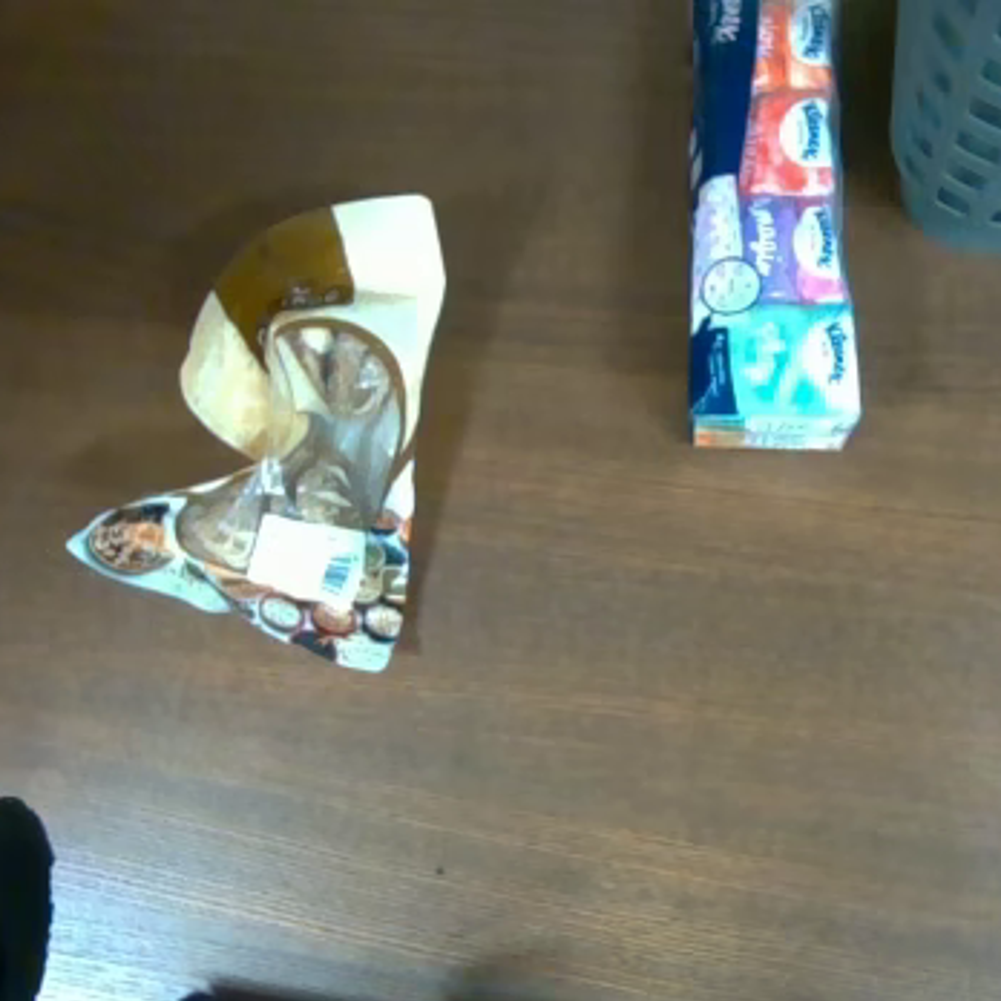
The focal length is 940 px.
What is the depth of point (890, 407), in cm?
45.2
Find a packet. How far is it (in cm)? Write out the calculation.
Position in the image: (271, 545)
Endpoints: (225, 611), (380, 200)
Span in pixels = sqrt((380 - 225)^2 + (611 - 200)^2) = 439 px
True span: about 20.0 cm
Depth = focal length * true span / span in pixels = 940 * 20.0 / 439 = 42.8 cm
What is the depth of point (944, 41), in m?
0.346
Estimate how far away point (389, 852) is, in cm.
42.1
